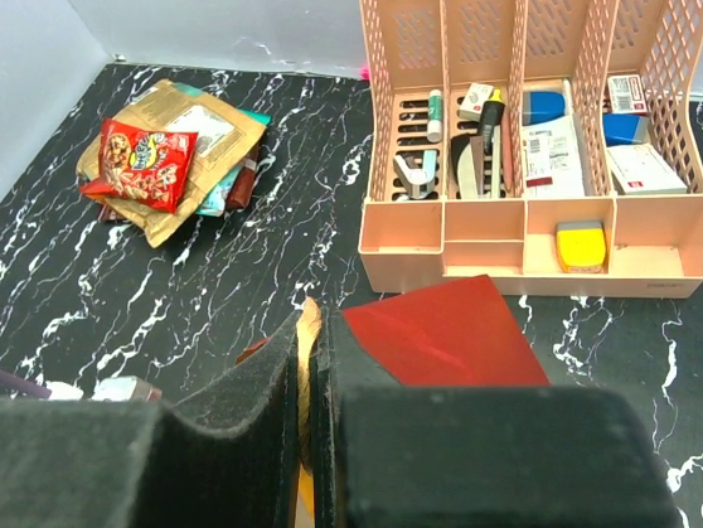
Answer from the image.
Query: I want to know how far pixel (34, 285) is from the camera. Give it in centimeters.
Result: It's 67.7 cm away.
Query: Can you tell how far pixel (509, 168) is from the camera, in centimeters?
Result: Maybe 58.7 cm.
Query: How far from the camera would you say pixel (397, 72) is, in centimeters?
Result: 66.9 cm.
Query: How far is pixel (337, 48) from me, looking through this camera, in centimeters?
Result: 75.2 cm.
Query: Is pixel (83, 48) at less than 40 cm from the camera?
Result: No.
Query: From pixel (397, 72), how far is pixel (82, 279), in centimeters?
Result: About 51.3 cm apart.
